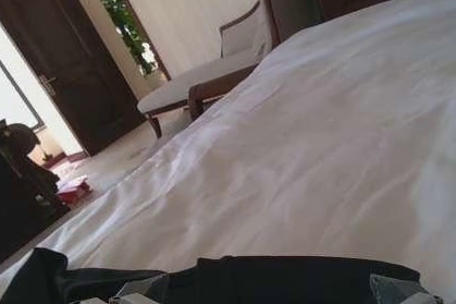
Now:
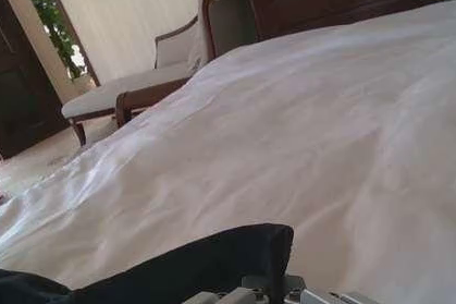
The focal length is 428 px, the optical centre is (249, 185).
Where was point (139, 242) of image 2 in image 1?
[224, 221]
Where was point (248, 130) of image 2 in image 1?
[316, 113]
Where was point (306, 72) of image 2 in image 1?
[371, 50]
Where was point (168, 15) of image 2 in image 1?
[230, 4]
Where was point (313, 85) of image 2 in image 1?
[379, 63]
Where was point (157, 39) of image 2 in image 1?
[221, 29]
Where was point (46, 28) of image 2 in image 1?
[118, 30]
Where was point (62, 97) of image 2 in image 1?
[137, 94]
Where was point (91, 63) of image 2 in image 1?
[161, 58]
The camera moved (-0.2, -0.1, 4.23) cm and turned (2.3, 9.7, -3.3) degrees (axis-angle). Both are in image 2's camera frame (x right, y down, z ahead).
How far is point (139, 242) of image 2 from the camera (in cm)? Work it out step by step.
In image 1: (224, 221)
Lens distortion: small
Corrected for the turn = (224, 221) rotated by (-2.3, -9.7, 3.3) degrees = (147, 236)
Shift in x = 147 - 139 = 8 px, too small to triangulate
Estimated depth ≈ 42.8 cm
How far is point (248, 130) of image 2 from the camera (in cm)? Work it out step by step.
In image 1: (316, 113)
Lens distortion: small
Corrected for the turn = (316, 113) rotated by (-2.3, -9.7, 3.3) degrees = (246, 133)
Shift in y = 133 - 130 = 3 px, too small to triangulate
Estimated depth ≈ 62.0 cm
